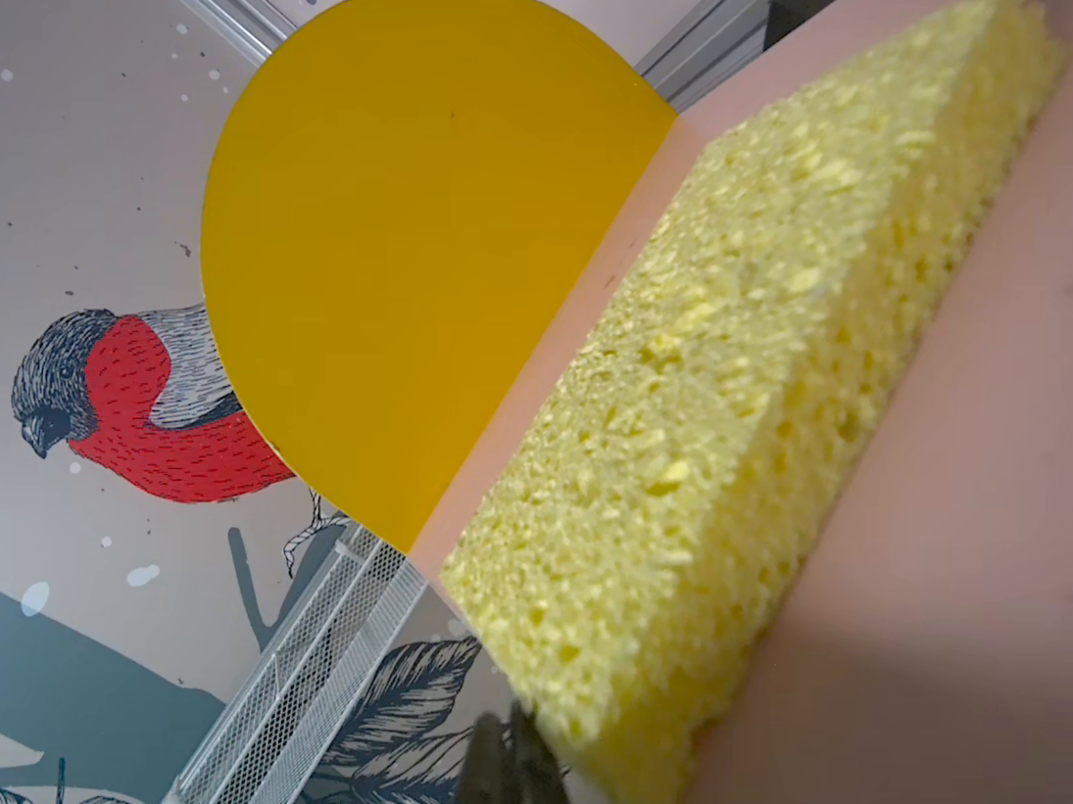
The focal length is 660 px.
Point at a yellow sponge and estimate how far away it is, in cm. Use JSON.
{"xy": [744, 419], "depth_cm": 8.7}
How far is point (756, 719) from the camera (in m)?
0.08
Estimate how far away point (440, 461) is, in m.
0.24
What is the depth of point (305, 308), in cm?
22.7
